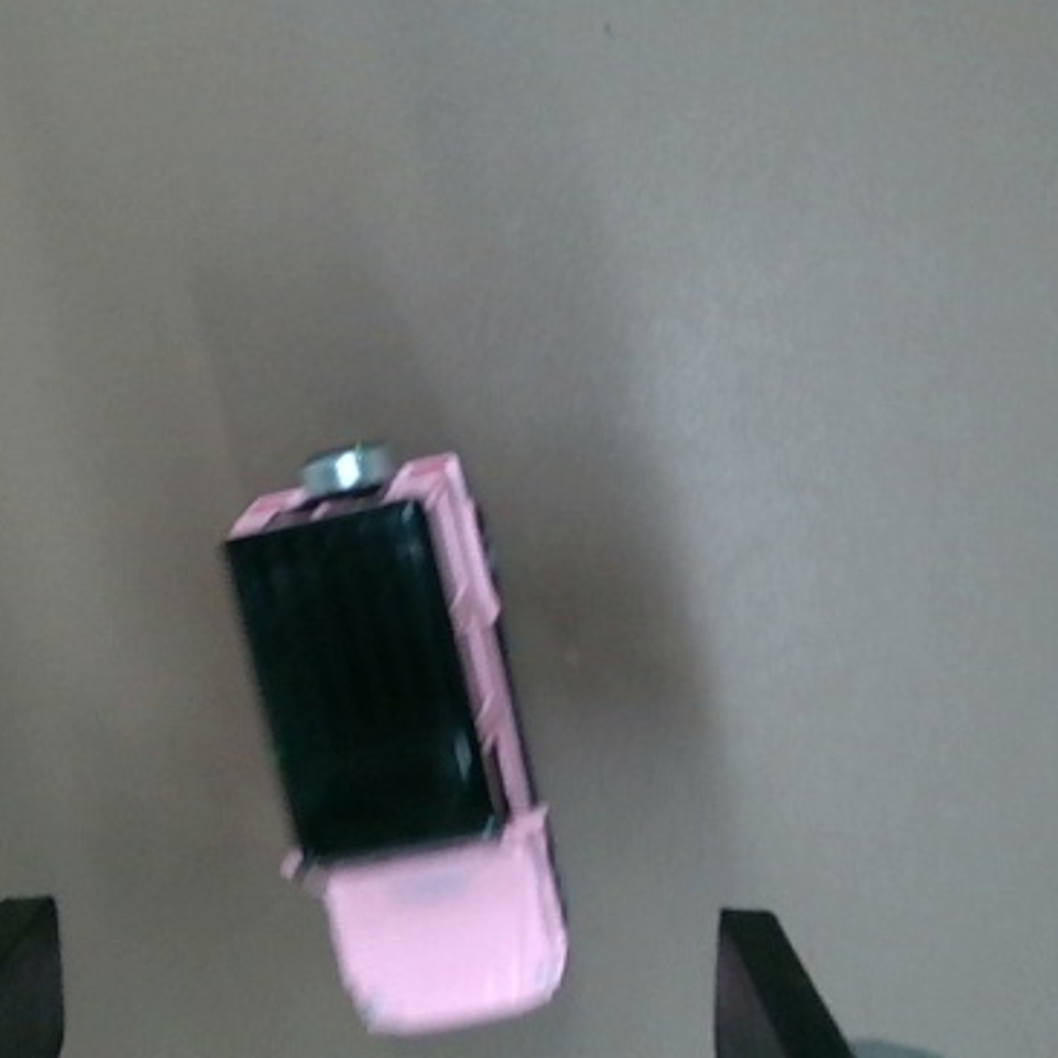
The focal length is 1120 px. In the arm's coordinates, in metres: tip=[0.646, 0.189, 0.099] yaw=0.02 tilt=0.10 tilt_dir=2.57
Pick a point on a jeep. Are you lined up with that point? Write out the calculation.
Jeep: at (383, 700)
Spot straight below the gripper: (426, 850)
Error right in the image ≈ -0.006 m
Error up in the image ≈ 0.027 m
Image right, in the arm's axes = (cos(yaw), sin(yaw)) = (cos(0.02), sin(0.02)) = (1.000, 0.020)
Image up, in the arm's axes = (-sin(yaw), cos(yaw)) = (-0.020, 1.000)
Move = error right * image right + error up * image up = -0.006 * (1.000, 0.020) + 0.027 * (-0.020, 1.000) = (-0.007, 0.027) m
Goal = tip + move = (0.646, 0.189) + (-0.007, 0.027) = (0.639, 0.216) m
Length of the move = sqrt((-0.007)^2 + 0.027^2) = 0.028 m
Lined up (within 0.02 m)? 0.028 >= 0.02, so no
